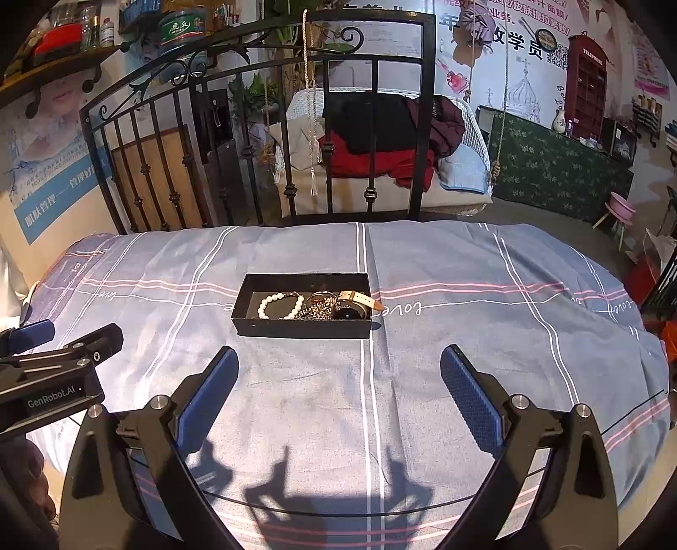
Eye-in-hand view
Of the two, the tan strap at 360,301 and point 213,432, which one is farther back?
the tan strap at 360,301
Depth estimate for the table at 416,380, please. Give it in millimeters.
around 296 mm
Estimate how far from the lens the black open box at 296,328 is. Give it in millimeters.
around 348 mm
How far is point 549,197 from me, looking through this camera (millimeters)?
around 1643 mm
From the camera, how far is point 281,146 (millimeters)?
around 1222 mm
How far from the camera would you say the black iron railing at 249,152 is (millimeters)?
around 626 mm
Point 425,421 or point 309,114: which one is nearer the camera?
point 425,421
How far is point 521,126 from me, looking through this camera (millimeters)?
around 1389 mm
